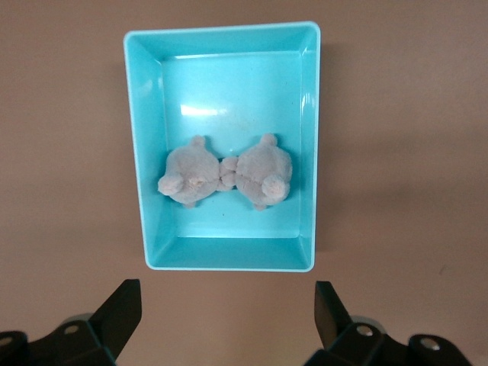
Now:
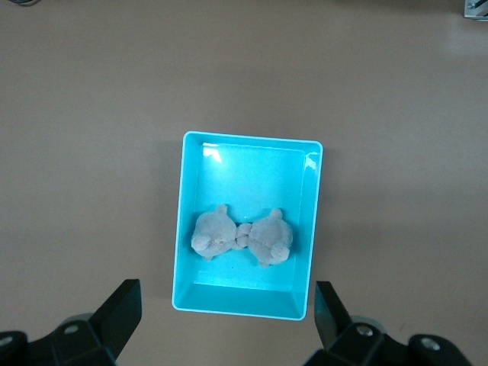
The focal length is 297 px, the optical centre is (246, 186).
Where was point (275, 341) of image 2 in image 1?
[284, 295]
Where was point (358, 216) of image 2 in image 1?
[379, 135]
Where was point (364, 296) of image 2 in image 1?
[391, 235]
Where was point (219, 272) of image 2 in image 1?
[208, 221]
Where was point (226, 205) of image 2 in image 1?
[204, 137]
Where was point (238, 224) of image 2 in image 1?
[221, 159]
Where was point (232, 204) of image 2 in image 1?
[212, 135]
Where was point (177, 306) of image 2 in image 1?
[153, 265]
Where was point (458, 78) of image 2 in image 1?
out of view
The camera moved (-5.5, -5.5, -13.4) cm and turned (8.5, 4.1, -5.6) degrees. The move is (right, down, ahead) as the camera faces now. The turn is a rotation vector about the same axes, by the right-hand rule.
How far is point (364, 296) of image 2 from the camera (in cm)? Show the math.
In image 1: (391, 235)
Lens distortion: small
Without the rotation = (391, 235) rotated by (-8.5, -4.1, 5.6) degrees = (363, 293)
Disparity in y = 293 - 296 = -3 px, too small to triangulate
Estimated depth ~ 62.9 cm
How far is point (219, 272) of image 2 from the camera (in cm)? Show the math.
In image 1: (208, 221)
Lens distortion: small
Without the rotation = (208, 221) rotated by (-8.5, -4.1, 5.6) degrees = (179, 262)
Disparity in x = 179 - 219 = -40 px
Pixels from centre = 179 - 246 = -67 px
Depth = (focal length * move right - pixels from centre * move ahead) / disparity = (297 * (-5.5) - (-67) * (-13.4)) / (-40) = (-1633.5 - 897.8) / (-40) = -2531.3 / (-40) = 63.3 cm
